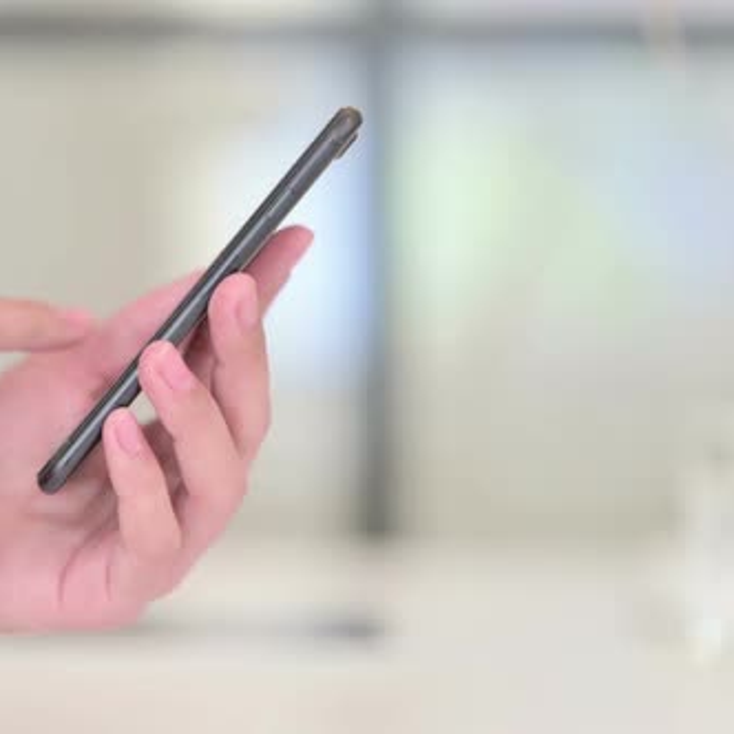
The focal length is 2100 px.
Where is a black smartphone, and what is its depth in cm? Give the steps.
Pixel: (206, 288)
Opposite edges: (43, 487), (357, 111)
Size in the image = sqrt((357 - 43)^2 + (487 - 111)^2) = 490 px
Physical size: about 14.5 cm
Distance from the camera = focal length * physical size / size in the image = 2100 * 14.5 / 490 = 62.1 cm
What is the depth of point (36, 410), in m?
0.72
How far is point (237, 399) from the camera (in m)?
0.64
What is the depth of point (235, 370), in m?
0.64
